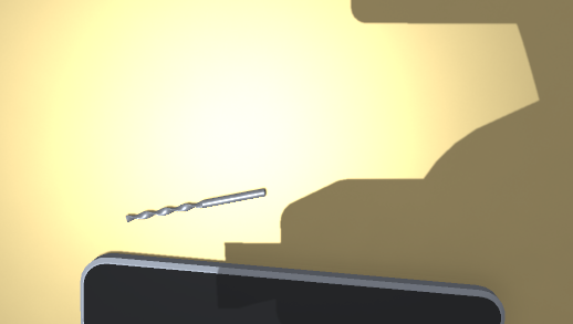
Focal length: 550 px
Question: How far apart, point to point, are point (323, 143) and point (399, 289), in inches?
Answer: The direct distance between point (323, 143) and point (399, 289) works out to 2.4 inches.

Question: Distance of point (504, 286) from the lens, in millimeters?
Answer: From where the picture was taken, point (504, 286) is about 203 millimeters away.

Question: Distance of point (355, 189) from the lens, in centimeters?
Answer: The depth of point (355, 189) is 20.2 centimeters.

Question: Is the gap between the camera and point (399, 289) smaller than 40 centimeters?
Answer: Yes

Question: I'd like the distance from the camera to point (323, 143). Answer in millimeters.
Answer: Seen from the camera, point (323, 143) lies at a depth of 200 millimeters.

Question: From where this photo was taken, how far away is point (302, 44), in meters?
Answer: The depth of point (302, 44) is 0.196 meters.

